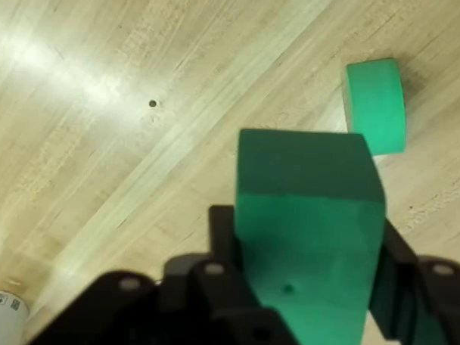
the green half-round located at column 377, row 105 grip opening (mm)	43
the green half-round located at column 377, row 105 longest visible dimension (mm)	73
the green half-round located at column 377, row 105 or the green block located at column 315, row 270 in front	green block
